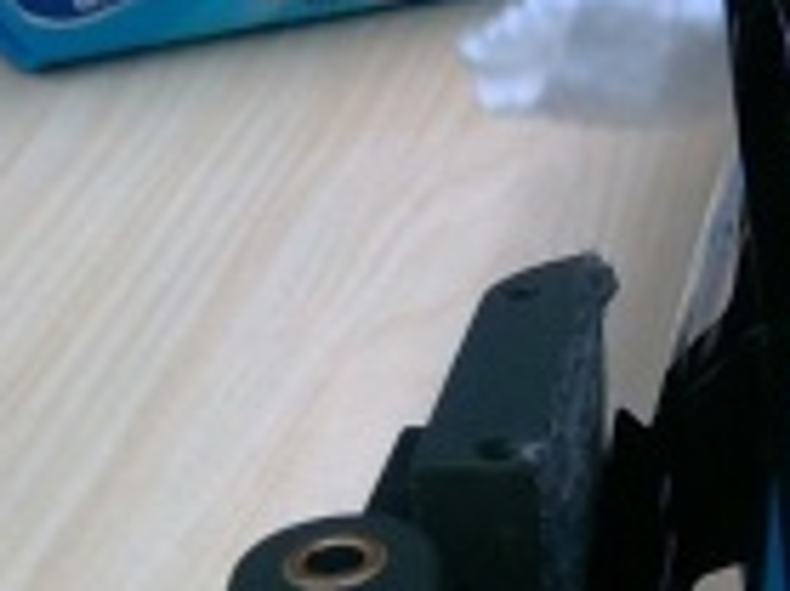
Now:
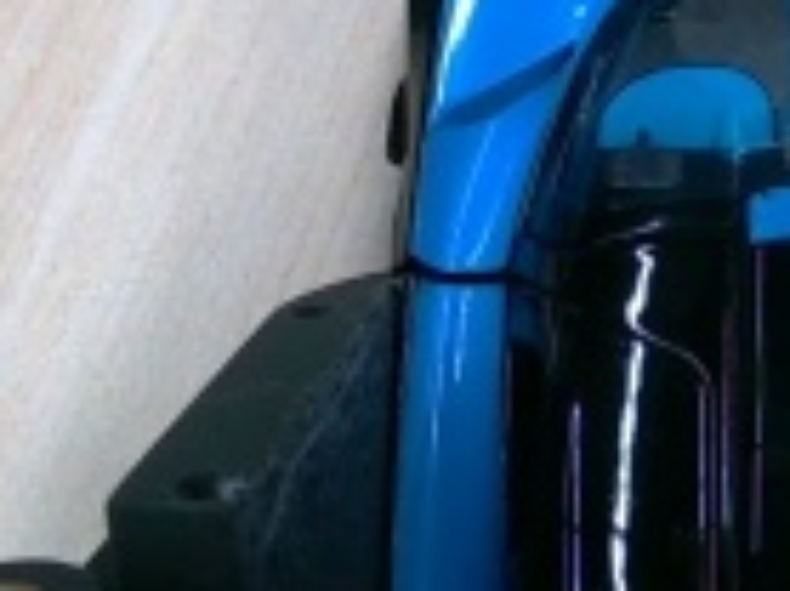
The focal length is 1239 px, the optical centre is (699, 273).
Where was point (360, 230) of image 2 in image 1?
out of view
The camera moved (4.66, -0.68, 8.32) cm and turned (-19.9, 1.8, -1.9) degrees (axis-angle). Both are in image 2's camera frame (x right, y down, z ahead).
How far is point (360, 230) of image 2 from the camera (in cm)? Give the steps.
Match in image 1: out of view, so can't triangulate
Depth by eye: about 12.0 cm
